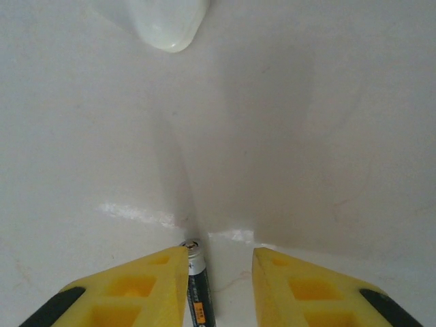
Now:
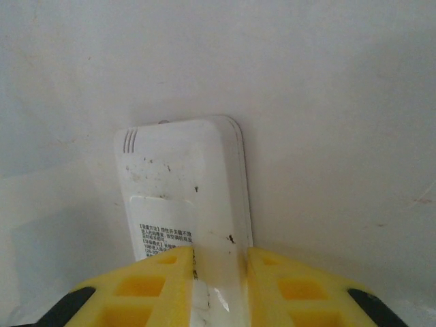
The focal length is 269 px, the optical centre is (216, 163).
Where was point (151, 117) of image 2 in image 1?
out of view
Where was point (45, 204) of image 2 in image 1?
out of view
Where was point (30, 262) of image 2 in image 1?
out of view
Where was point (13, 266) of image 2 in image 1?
out of view
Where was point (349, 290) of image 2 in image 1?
on the gripper
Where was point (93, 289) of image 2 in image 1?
on the gripper
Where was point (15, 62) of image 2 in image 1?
out of view
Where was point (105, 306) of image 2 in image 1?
on the gripper
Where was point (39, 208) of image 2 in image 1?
out of view
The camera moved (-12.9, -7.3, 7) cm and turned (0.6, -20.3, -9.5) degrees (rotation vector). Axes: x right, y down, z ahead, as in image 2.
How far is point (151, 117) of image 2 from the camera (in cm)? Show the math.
In image 1: out of view, so can't triangulate
Depth ≈ 11.1 cm
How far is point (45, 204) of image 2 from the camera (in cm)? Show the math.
In image 1: out of view, so can't triangulate
Depth ≈ 18.4 cm
